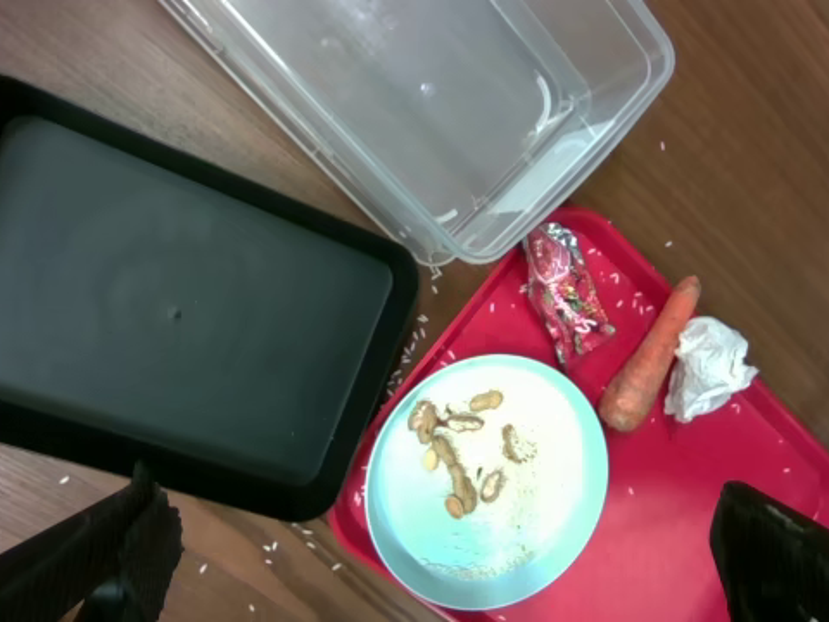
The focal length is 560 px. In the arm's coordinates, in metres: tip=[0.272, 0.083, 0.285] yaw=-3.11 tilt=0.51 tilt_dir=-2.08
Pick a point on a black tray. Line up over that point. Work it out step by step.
Black tray: at (154, 318)
Going straight down, the gripper lands at: (323, 349)
Offset right in the image ~ -0.104 m
Offset up in the image ~ 0.021 m
Image right, in the arm's axes = (cos(yaw), sin(yaw)) = (cos(-3.11), sin(-3.11)) = (-1.000, -0.032)
Image up, in the arm's axes = (-sin(yaw), cos(yaw)) = (0.032, -1.000)
Move = offset right * image right + offset up * image up = -0.104 * (-1.000, -0.032) + 0.021 * (0.032, -1.000) = (0.105, -0.018) m
Goal = tip + move = (0.272, 0.083) + (0.105, -0.018) = (0.377, 0.065) m
Distance to move = sqrt(0.105**2 + (-0.018)**2) = 0.107 m
Lined up before the move (within 0.02 m)? 0.107 >= 0.02, so no
